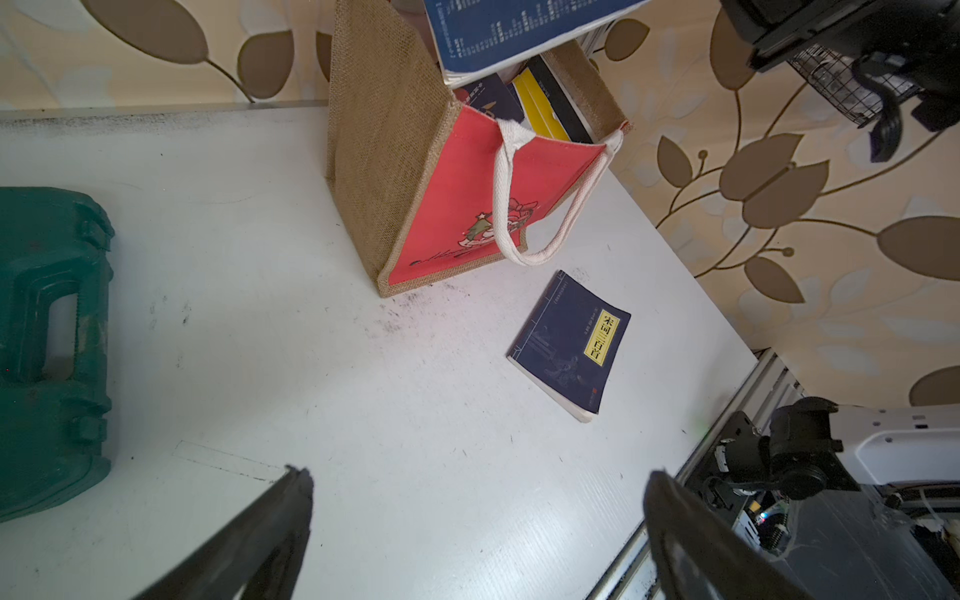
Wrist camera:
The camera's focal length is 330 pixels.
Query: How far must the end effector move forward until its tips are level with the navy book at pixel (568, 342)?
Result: About 33.3 cm, forward only.
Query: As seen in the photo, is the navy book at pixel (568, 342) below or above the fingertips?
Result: In the photo, the navy book at pixel (568, 342) is above the fingertips.
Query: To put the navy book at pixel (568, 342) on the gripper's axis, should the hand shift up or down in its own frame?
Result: Move the gripper down.
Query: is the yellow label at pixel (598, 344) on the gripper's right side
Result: yep
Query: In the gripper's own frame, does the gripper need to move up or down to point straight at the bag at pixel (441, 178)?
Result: It's up.
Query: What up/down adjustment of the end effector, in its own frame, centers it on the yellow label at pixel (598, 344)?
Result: You'd move 18.9 cm down.
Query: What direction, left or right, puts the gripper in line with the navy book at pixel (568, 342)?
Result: Looks like right.
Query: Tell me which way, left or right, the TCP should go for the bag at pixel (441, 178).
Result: Should be left.
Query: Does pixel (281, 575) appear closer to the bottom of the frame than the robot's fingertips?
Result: Yep.
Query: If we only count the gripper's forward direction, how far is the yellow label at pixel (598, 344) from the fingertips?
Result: The yellow label at pixel (598, 344): 34.5 cm.
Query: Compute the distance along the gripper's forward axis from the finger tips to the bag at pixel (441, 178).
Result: 23.5 cm along the approach axis.
